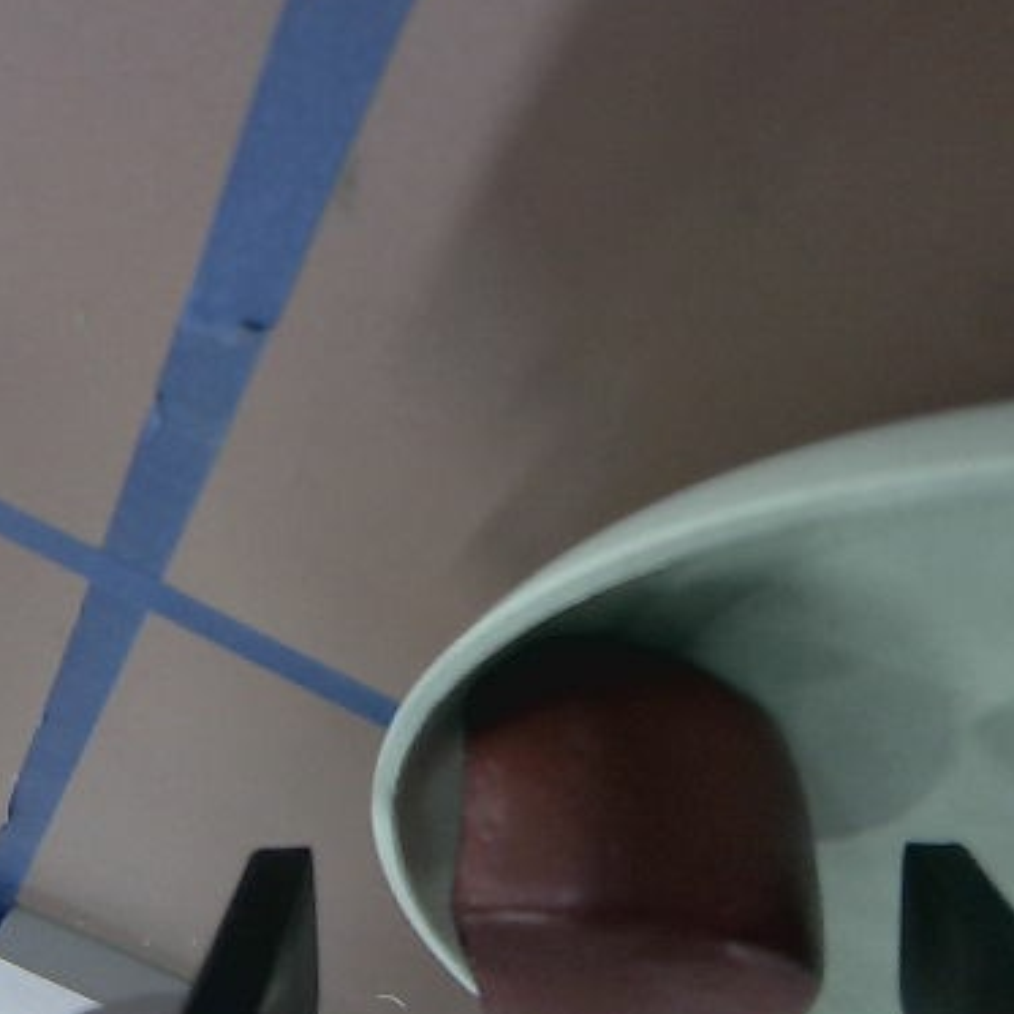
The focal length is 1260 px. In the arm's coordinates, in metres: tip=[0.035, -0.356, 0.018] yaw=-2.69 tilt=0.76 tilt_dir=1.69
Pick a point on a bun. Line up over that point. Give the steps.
Bun: pixel (634, 854)
Going straight down, the gripper lands at: (602, 901)
Offset right in the picture: about 0.004 m
Offset up in the picture: about 0.034 m
Picture right, in the arm's axes = (cos(yaw), sin(yaw)) = (cos(-2.69), sin(-2.69)) = (-0.900, -0.436)
Picture up, in the arm's axes = (-sin(yaw), cos(yaw)) = (0.436, -0.900)
Move = offset right * picture right + offset up * picture up = 0.004 * (-0.900, -0.436) + 0.034 * (0.436, -0.900) = (0.011, -0.032) m
Target = tip + move = (0.035, -0.356) + (0.011, -0.032) = (0.046, -0.388) m
Length of the move = sqrt(0.011^2 + (-0.032)^2) = 0.034 m
Lined up before moving (within 0.02 m)? 0.034 >= 0.02, so no
